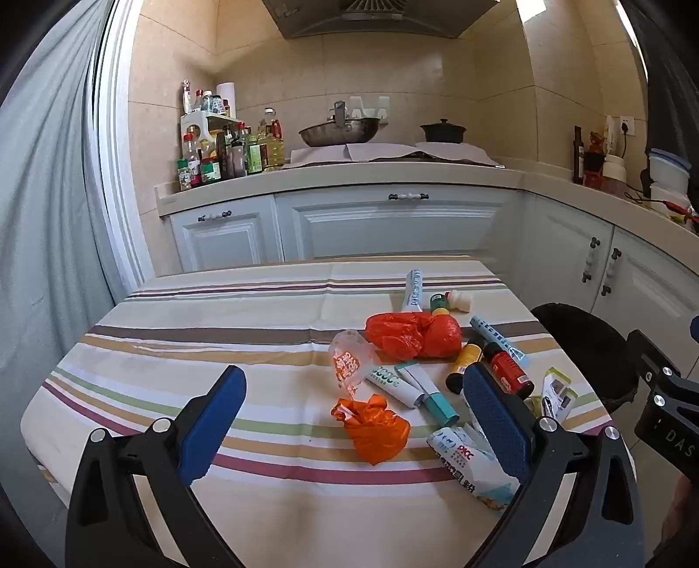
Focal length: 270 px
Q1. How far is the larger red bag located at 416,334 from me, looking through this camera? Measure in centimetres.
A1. Its depth is about 26.0 centimetres.

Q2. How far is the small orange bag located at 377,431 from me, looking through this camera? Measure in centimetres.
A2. Its depth is about 16.3 centimetres.

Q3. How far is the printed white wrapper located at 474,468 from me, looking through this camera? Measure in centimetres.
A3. Its depth is about 13.4 centimetres.

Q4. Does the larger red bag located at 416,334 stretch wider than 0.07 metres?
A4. nope

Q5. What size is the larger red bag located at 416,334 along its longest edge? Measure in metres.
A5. Best guess, 0.096 metres.

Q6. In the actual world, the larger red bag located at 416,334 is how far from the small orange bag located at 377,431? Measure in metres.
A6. ~0.120 metres

